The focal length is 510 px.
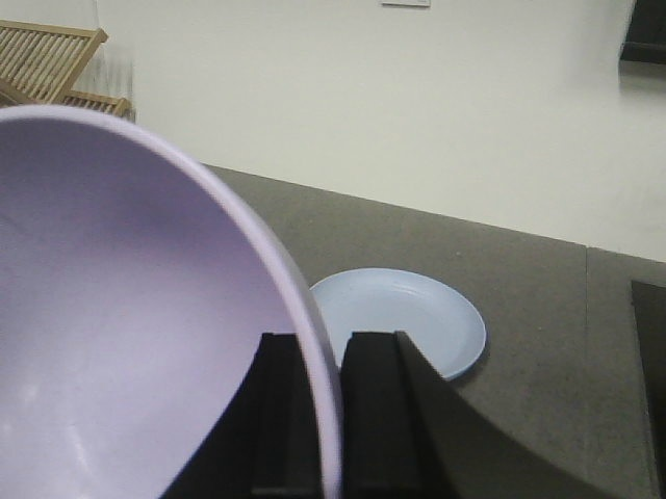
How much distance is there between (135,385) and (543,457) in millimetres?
429

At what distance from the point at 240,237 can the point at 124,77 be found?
120.9 centimetres

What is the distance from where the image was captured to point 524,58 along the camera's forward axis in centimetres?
84.6

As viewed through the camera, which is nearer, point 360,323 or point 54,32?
point 360,323

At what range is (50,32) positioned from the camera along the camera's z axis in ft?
3.601

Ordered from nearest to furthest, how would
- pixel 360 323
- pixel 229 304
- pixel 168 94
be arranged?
1. pixel 229 304
2. pixel 360 323
3. pixel 168 94

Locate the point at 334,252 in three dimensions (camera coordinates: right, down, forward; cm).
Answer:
(0.3, 3.1, 82.1)

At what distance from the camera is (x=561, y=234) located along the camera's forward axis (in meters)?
0.921

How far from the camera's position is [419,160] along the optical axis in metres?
0.985

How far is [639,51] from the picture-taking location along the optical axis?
725 millimetres

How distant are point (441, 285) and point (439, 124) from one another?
1.221ft

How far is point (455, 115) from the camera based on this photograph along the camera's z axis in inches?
36.47

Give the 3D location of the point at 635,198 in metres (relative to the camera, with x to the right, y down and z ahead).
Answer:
(0.494, -0.057, 0.850)

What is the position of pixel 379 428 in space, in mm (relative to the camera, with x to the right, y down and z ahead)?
(8, 33, 88)

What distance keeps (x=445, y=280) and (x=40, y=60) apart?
3.288ft

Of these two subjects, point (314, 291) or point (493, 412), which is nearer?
point (493, 412)

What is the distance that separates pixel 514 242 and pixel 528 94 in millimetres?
249

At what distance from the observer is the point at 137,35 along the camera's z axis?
1140mm

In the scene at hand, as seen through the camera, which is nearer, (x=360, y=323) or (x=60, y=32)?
(x=360, y=323)

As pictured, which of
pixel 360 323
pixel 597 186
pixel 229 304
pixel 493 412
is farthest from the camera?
pixel 597 186

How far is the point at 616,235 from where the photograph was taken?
2.896 ft

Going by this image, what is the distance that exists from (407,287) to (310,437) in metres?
0.625

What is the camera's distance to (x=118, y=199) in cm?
14.3
